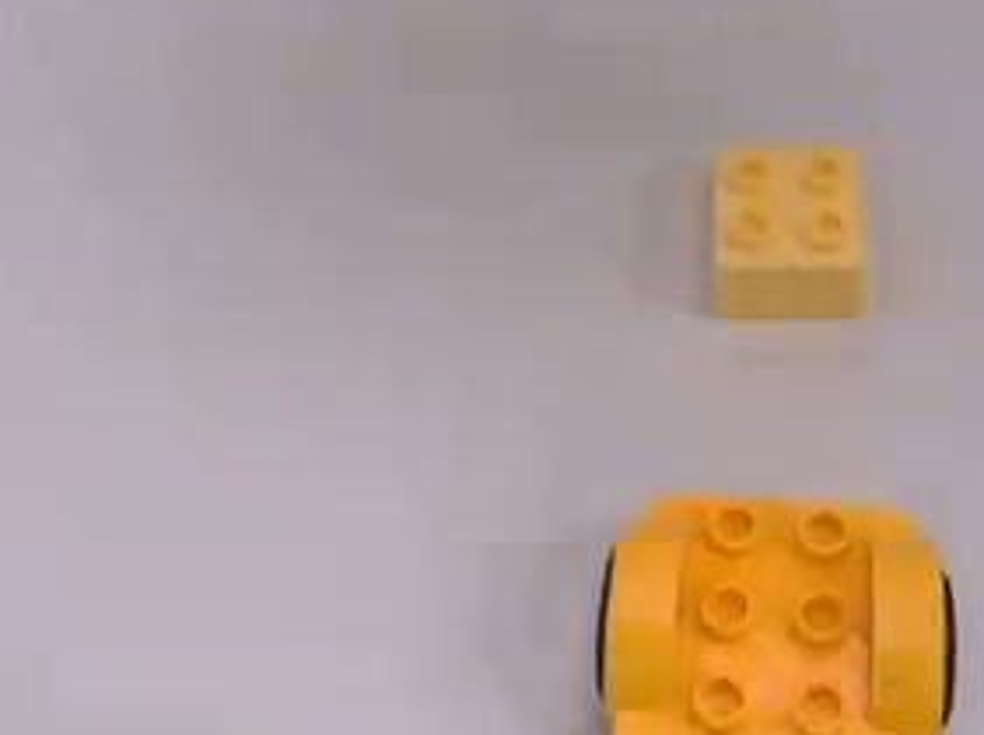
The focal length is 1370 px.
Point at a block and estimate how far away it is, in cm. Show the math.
Position in the image: (789, 232)
Edges: (787, 145), (787, 316)
Size in the image = 316 − 145 = 171 px
Physical size ≈ 4.0 cm
Depth = focal length × physical size / size in the image = 1370 × 4.0 / 171 = 32.0 cm
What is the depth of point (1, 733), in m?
0.254
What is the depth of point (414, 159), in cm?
34.6
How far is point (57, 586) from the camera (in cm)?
27.4
